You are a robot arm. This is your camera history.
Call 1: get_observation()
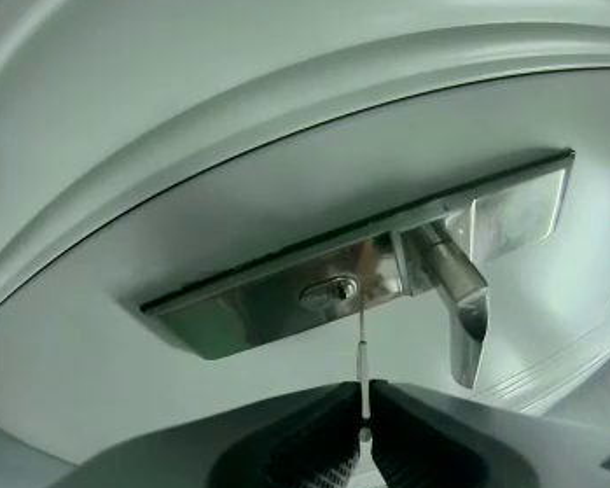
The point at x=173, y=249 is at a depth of fifteen centimetres.
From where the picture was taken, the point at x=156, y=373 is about twenty-two centimetres away.
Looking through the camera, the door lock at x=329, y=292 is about seventeen centimetres away.
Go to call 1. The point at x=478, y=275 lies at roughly twelve centimetres from the camera.
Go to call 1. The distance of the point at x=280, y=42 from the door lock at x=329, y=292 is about fourteen centimetres.
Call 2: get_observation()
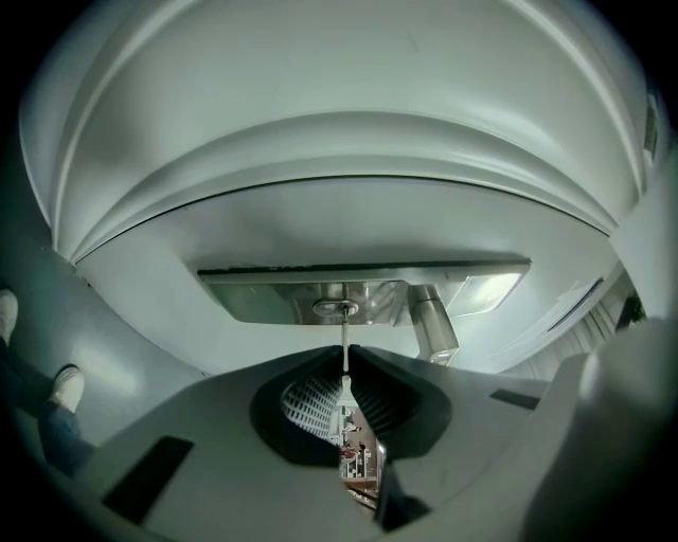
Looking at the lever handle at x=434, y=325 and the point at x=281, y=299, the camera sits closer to the lever handle at x=434, y=325.
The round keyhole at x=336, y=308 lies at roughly fourteen centimetres from the camera.
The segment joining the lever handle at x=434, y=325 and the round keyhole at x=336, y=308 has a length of eight centimetres.
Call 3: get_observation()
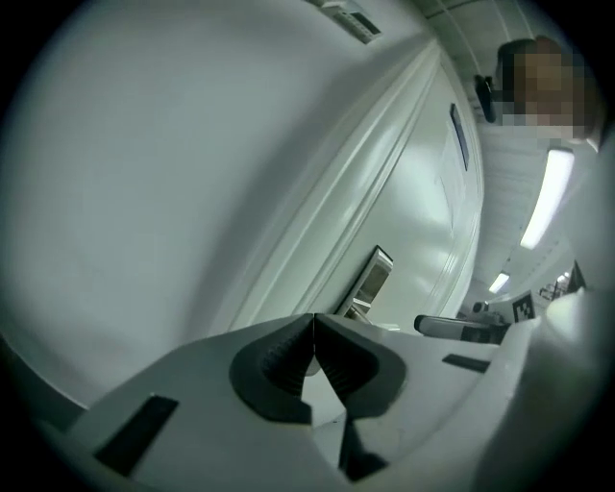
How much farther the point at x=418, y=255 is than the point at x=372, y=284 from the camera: nine centimetres.
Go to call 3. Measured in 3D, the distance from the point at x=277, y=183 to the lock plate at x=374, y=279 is twenty-three centimetres.
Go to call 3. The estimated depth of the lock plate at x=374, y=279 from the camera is twenty-five centimetres.
